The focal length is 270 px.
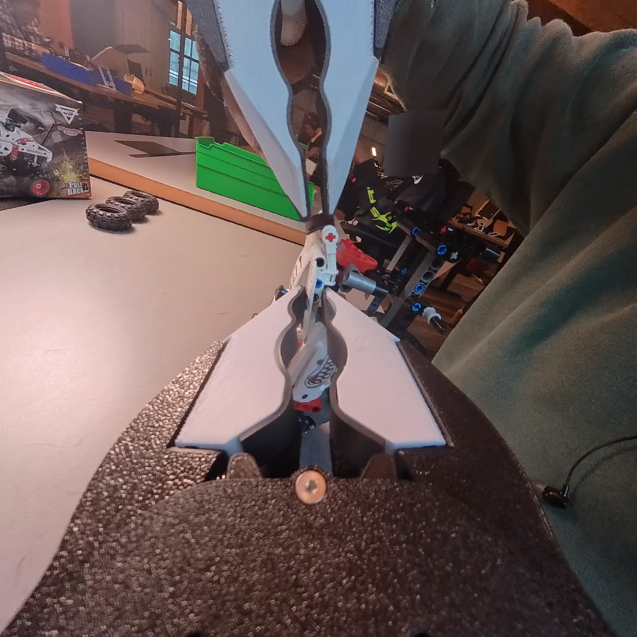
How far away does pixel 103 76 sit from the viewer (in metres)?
2.41

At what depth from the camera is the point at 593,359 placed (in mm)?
199

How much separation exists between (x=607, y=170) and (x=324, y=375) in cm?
29.4

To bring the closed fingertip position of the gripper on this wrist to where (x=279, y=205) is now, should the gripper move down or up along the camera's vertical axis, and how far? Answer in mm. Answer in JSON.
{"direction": "up", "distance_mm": 278}

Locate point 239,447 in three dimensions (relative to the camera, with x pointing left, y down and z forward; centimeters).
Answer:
(1.9, 3.1, 6.4)

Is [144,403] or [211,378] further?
[144,403]

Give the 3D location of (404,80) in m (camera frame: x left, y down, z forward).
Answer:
(-0.083, -0.230, 0.258)

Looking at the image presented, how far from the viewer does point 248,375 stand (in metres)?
0.08

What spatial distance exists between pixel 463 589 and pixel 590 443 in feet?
0.75

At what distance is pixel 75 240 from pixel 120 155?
17.49 inches

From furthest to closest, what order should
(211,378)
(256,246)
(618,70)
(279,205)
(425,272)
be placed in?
(279,205) → (256,246) → (618,70) → (425,272) → (211,378)

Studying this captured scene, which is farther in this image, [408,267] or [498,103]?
[498,103]

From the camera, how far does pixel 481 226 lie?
3474 millimetres

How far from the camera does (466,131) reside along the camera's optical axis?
0.29 meters

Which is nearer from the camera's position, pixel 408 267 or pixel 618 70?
pixel 408 267

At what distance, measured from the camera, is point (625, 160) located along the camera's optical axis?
21.6cm

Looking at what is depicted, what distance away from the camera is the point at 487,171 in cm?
31.2

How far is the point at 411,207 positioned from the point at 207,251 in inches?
15.44

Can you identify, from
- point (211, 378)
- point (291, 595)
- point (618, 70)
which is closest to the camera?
point (291, 595)

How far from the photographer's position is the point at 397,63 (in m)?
0.24

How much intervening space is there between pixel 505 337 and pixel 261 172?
619mm

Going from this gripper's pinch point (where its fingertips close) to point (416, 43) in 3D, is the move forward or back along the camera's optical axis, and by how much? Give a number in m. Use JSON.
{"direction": "forward", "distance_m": 0.072}

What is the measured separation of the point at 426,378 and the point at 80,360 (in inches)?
10.56

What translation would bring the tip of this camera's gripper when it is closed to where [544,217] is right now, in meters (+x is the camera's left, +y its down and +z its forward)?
(-0.226, -0.086, 0.114)

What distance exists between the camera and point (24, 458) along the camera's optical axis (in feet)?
0.52

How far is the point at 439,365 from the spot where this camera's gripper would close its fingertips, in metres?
0.25

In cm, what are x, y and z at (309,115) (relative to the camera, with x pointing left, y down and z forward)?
(13.3, -296.2, 389.5)
